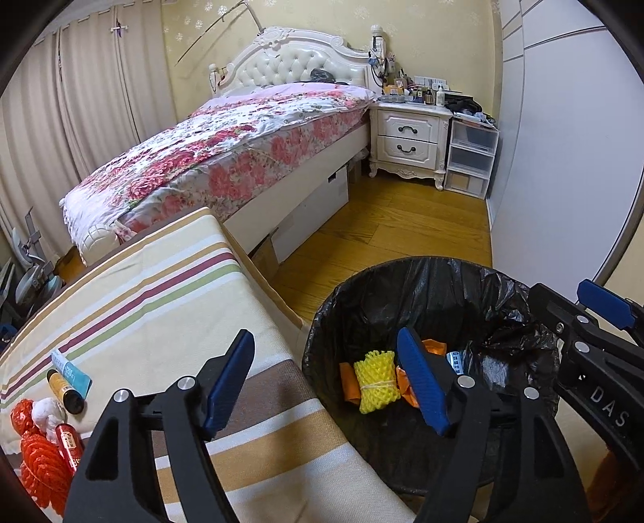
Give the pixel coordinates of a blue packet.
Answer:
(70, 370)

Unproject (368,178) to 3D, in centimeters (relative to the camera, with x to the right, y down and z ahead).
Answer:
(31.4, -66.8, 168.3)

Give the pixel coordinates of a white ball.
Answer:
[46, 410]

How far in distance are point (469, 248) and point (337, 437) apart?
1238 mm

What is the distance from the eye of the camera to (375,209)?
1.38 m

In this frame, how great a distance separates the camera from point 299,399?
0.12 m

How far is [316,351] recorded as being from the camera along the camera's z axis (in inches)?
9.03

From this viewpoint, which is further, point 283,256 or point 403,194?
point 403,194

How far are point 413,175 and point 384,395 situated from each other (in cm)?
160.3

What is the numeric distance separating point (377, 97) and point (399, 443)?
5.800 ft

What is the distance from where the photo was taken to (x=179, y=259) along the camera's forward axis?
222 millimetres

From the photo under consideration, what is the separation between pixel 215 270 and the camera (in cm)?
20.3

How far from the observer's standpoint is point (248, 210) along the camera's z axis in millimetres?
760

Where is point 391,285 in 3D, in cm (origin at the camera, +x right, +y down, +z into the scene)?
(8.0, 1.9, 29.5)

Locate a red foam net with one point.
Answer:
(40, 463)

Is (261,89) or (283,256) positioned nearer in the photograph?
(283,256)

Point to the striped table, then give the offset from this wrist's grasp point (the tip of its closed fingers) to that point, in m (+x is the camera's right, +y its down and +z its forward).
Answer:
(161, 298), offset (-0.147, -0.010, 0.055)

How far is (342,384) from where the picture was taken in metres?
0.27

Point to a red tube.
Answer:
(70, 441)

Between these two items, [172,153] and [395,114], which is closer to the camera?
[172,153]

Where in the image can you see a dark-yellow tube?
(66, 390)

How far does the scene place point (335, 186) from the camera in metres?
1.29

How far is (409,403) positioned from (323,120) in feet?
3.60
